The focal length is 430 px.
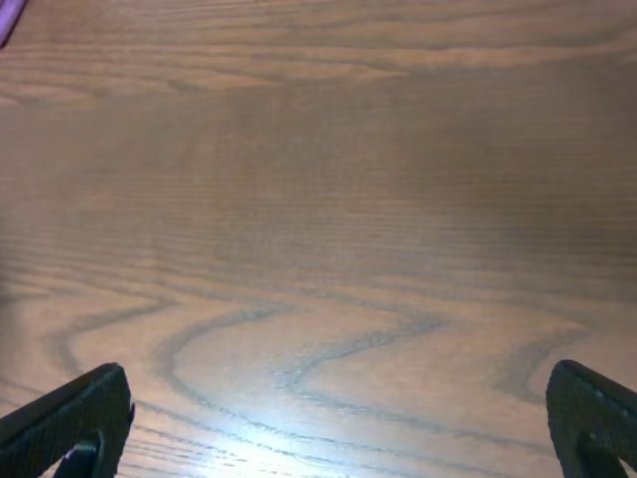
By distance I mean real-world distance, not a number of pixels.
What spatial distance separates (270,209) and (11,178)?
0.860 ft

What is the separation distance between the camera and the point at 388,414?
26.8 centimetres

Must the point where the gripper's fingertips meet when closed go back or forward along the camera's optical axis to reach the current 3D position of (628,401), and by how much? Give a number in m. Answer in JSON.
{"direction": "back", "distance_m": 0.023}

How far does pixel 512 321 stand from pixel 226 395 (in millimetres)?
195

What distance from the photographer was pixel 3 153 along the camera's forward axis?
0.414m

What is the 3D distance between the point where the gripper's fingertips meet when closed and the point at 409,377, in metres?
0.190

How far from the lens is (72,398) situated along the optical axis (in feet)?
0.260

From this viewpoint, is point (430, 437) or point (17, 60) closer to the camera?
point (430, 437)

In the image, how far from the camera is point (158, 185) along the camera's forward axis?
14.06 inches

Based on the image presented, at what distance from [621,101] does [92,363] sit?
1.380 feet

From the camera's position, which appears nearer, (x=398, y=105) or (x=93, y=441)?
(x=93, y=441)

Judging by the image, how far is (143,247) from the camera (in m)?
0.346

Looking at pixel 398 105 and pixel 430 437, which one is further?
pixel 398 105

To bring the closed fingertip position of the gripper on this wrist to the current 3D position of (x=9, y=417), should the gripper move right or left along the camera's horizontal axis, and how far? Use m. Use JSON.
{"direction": "left", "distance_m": 0.054}

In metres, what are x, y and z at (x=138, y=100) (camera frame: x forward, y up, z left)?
(0.386, 0.124, 0.160)

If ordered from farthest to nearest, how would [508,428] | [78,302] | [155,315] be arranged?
1. [78,302]
2. [155,315]
3. [508,428]

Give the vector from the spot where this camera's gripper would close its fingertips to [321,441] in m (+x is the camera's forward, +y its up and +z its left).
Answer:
(0.179, -0.095, 0.000)

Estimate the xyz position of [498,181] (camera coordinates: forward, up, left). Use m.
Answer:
(0.284, 0.039, -0.121)

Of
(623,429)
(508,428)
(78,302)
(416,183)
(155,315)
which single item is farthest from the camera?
(78,302)

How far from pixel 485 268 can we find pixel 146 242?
0.255 m

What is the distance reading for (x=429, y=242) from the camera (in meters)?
0.287

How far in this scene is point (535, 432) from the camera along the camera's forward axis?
244 mm

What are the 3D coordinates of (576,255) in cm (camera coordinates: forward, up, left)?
(26.0, -1.0, -16.0)

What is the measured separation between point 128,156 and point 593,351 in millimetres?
375

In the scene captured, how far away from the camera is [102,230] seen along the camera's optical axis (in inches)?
14.23

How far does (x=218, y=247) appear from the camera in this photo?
1.078 feet

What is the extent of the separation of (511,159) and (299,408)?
8.57 inches
